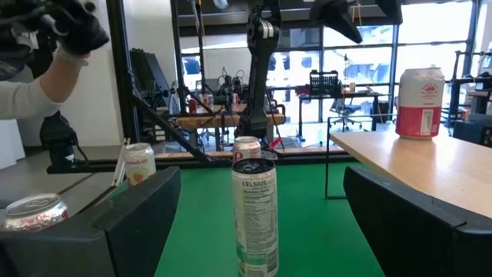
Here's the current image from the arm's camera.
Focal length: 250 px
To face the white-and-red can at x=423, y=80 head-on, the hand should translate 11 inches to the right and 0 inches up.
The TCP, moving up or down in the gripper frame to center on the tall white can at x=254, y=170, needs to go 3 inches down.
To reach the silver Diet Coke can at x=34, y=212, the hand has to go left.
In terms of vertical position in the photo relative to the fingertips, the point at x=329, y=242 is further down.
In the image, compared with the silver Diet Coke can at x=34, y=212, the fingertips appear higher.
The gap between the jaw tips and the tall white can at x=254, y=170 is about 7 inches.
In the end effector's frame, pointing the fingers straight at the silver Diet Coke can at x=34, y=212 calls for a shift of 11 inches to the left and 5 inches down.
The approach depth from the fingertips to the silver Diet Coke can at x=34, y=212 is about 6 inches.
